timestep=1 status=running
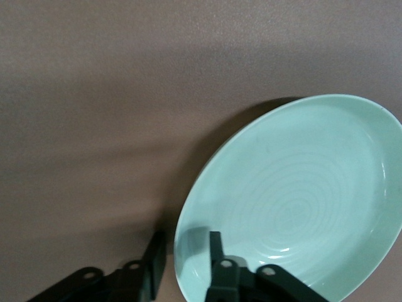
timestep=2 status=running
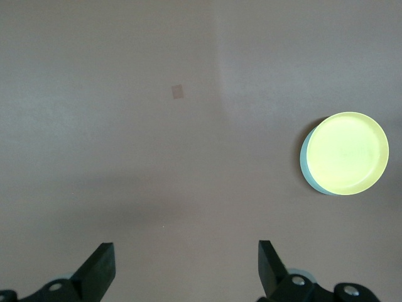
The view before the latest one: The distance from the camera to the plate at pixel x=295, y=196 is 6.9 inches.
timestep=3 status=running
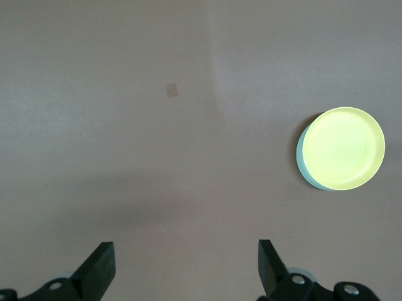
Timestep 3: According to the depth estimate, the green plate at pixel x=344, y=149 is 22.0 inches from the camera.
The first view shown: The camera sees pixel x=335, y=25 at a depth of 5.6 inches.
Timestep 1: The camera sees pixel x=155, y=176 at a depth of 5.6 inches.
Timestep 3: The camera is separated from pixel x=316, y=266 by 23.7 inches.
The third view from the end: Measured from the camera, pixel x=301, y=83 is 5.9 inches away.
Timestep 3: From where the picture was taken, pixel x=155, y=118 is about 22.0 inches away.
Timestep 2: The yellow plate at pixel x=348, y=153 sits 22.1 inches from the camera.
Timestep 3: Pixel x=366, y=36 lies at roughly 21.4 inches from the camera.
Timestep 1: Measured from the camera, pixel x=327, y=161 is 6.8 inches away.
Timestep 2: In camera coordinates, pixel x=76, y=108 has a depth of 21.9 inches.
